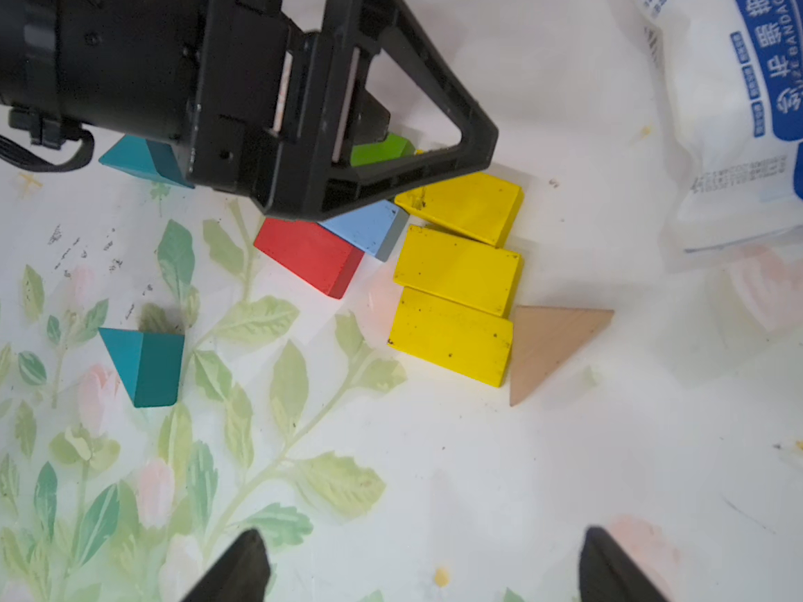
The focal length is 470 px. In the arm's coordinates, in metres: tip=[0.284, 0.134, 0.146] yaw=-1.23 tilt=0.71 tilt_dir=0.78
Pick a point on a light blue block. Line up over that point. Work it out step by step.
Light blue block: at (369, 226)
Going straight down, the gripper lands at: (522, 444)
Gap right in the image ≈ -0.075 m
Gap up in the image ≈ 0.103 m
Image right, in the arm's axes = (cos(yaw), sin(yaw)) = (cos(-1.23), sin(-1.23)) = (0.334, -0.942)
Image up, in the arm's axes = (-sin(yaw), cos(yaw)) = (0.942, 0.334)
Move = gap right × image right + gap up × image up = -0.075 × (0.334, -0.942) + 0.103 × (0.942, 0.334) = (0.072, 0.105) m
Target = tip + move = (0.284, 0.134) + (0.072, 0.105) = (0.356, 0.239) m
Distance to move = √(0.072² + 0.105²) = 0.127 m
Lined up before moving (within 0.02 m)? 0.127 ≥ 0.02, so no
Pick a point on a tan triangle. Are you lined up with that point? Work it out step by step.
Tan triangle: at (550, 344)
Going straight down, the gripper lands at: (522, 444)
Gap right in the image ≈ 0.017 m
Gap up in the image ≈ 0.043 m
Image right, in the arm's axes = (cos(yaw), sin(yaw)) = (cos(-1.23), sin(-1.23)) = (0.334, -0.942)
Image up, in the arm's axes = (-sin(yaw), cos(yaw)) = (0.942, 0.334)
Move = gap right × image right + gap up × image up = 0.017 × (0.334, -0.942) + 0.043 × (0.942, 0.334) = (0.046, -0.002) m
Target = tip + move = (0.284, 0.134) + (0.046, -0.002) = (0.330, 0.132) m
Distance to move = √(0.046² + (-0.002)²) = 0.046 m
Lined up (within 0.02 m)? 0.046 ≥ 0.02, so no
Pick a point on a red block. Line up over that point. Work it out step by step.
Red block: at (307, 262)
Going straight down, the gripper lands at: (522, 444)
Gap right in the image ≈ -0.113 m
Gap up in the image ≈ 0.087 m
Image right, in the arm's axes = (cos(yaw), sin(yaw)) = (cos(-1.23), sin(-1.23)) = (0.334, -0.942)
Image up, in the arm's axes = (-sin(yaw), cos(yaw)) = (0.942, 0.334)
Move = gap right × image right + gap up × image up = -0.113 × (0.334, -0.942) + 0.087 × (0.942, 0.334) = (0.044, 0.136) m
Target = tip + move = (0.284, 0.134) + (0.044, 0.136) = (0.328, 0.270) m
Distance to move = √(0.044² + 0.136²) = 0.143 m
Lined up before moving (within 0.02 m)? 0.143 ≥ 0.02, so no
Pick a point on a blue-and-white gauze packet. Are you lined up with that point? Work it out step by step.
Blue-and-white gauze packet: at (791, 85)
Going straight down, the gripper lands at: (522, 444)
Gap right in the image ≈ 0.111 m
Gap up in the image ≈ 0.135 m
Image right, in the arm's axes = (cos(yaw), sin(yaw)) = (cos(-1.23), sin(-1.23)) = (0.334, -0.942)
Image up, in the arm's axes = (-sin(yaw), cos(yaw)) = (0.942, 0.334)
Move = gap right × image right + gap up × image up = 0.111 × (0.334, -0.942) + 0.135 × (0.942, 0.334) = (0.164, -0.059) m
Target = tip + move = (0.284, 0.134) + (0.164, -0.059) = (0.448, 0.075) m
Distance to move = √(0.164² + (-0.059)²) = 0.174 m
Lined up (within 0.02 m)? 0.174 ≥ 0.02, so no
